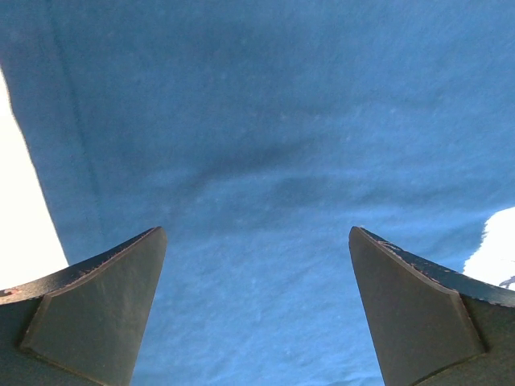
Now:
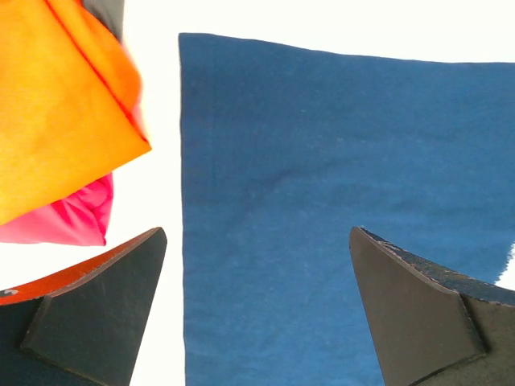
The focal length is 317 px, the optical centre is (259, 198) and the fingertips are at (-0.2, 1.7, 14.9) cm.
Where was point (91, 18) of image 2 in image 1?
out of view
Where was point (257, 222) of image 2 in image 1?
[179, 244]
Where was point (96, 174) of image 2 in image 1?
out of view
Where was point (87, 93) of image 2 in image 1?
out of view
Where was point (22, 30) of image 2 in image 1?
out of view
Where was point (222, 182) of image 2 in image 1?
[113, 197]
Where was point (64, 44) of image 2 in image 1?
out of view
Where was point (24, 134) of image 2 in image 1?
out of view
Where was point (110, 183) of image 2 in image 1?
out of view
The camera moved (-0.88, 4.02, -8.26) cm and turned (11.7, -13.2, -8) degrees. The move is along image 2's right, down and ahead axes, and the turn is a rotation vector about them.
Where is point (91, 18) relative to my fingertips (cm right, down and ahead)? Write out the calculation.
Same point in image 1: out of view, so can't triangulate
Depth ≈ 20.5 cm
Right of the camera ≈ -11.1 cm
Down from the camera ≈ -11.8 cm
From the fingertips = (right, down, depth) − fingertips = (-11.1, -11.8, 20.5) − (-0.2, 1.7, 14.9) = (-10.9, -13.5, 5.6) cm
Between the fingers? no
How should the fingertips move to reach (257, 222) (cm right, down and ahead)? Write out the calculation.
Same point in image 1: (179, 244)
Lens distortion: small
With the camera's turn undone = (179, 244) rotated by (-11.7, 13.2, 8) degrees = (241, 303)
Disparity in y = 303 − 222 = 81 px
Pixels from centre = 303 − 198 = 105 px
Depth = (focal length × move down − pixels from centre × move ahead) / disparity = (317 × 4.02 − 105 × (-8.26)) / 81 = (1274.34 − (-867.3)) / 81 = 2141.64 / 81 = 26.4 cm
Right of the camera = (x − centre x) × depth / focal length = (257 − 259) × 26.4 / 317 = -0.2 cm
Down from the camera = (y − centre y) × depth / focal length = (222 − 198) × 26.4 / 317 = 2.0 cm
From the fingertips = (right, down, depth) − fingertips = (-0.2, 2.0, 26.4) − (-0.2, 1.7, 14.9) = (0.0, 0.3, 11.5) cm
Between the fingers? no
